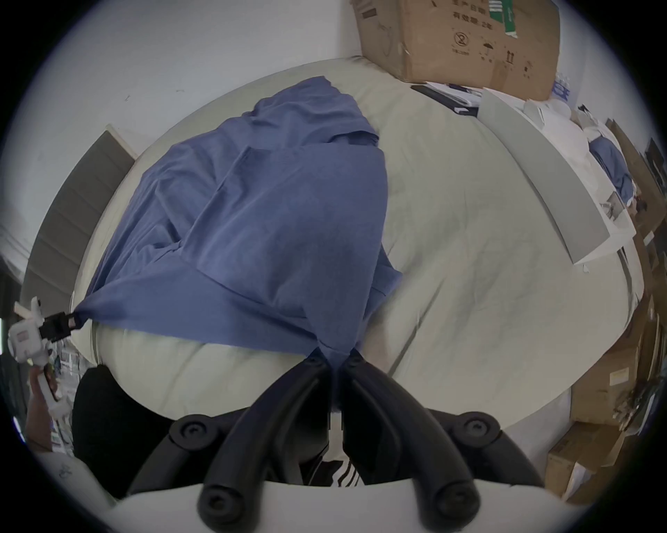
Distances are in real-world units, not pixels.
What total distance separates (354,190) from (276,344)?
0.446ft

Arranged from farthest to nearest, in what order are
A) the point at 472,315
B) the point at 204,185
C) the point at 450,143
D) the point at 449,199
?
the point at 204,185 > the point at 450,143 > the point at 449,199 > the point at 472,315

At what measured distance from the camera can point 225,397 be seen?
0.12 meters

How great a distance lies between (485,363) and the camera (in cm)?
10.0

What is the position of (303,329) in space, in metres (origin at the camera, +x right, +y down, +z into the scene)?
(-0.020, 0.043, 0.131)

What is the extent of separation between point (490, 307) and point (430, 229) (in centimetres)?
7.8

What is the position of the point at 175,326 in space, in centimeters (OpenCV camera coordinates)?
(-15.1, 5.7, 14.5)

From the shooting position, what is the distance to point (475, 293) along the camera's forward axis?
12.1 cm

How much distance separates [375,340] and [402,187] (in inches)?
5.39

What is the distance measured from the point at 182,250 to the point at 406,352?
21.7 cm

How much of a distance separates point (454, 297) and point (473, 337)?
0.03 m

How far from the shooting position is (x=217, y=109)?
0.47 m

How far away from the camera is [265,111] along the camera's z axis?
0.27 metres

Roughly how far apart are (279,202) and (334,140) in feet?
0.36

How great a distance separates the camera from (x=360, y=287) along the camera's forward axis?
0.414ft

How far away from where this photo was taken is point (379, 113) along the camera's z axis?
0.23 m

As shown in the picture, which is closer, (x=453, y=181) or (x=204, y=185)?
(x=453, y=181)

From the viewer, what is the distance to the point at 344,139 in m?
0.20

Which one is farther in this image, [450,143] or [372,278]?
[450,143]

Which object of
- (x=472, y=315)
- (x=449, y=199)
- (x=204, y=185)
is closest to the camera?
(x=472, y=315)

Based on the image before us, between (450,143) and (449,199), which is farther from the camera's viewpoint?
(450,143)

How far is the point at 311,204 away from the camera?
157 mm

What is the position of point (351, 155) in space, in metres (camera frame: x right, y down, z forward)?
(0.018, -0.110, 0.175)
